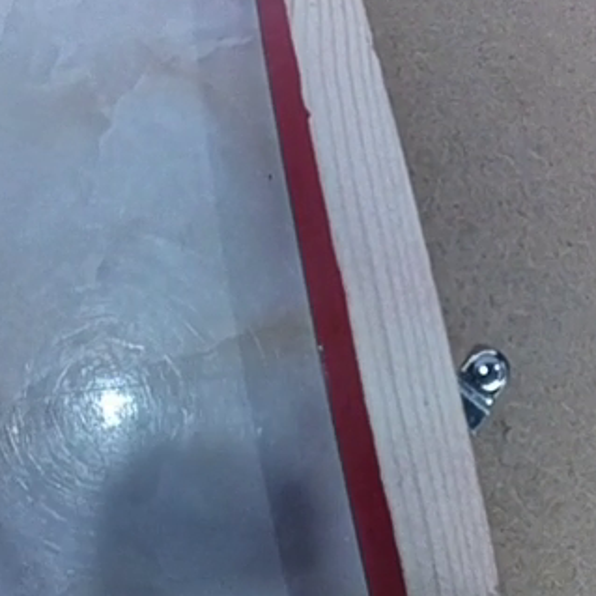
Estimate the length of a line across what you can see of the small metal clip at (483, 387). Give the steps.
True size ≈ 1.3 cm
Endpoints: (483, 348), (483, 423)
Apparent size = 423 − 348 = 75 px
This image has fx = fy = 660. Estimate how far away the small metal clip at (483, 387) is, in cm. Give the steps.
Depth = focal length × true size ÷ apparent size = 660 × 1.3 ÷ 75 = 11.4 cm
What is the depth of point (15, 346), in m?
0.100
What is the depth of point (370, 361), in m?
0.098
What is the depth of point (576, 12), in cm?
14.1
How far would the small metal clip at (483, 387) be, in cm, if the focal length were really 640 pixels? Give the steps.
Depth = focal length × true size ÷ apparent size = 640 × 1.3 ÷ 75 = 11.1 cm
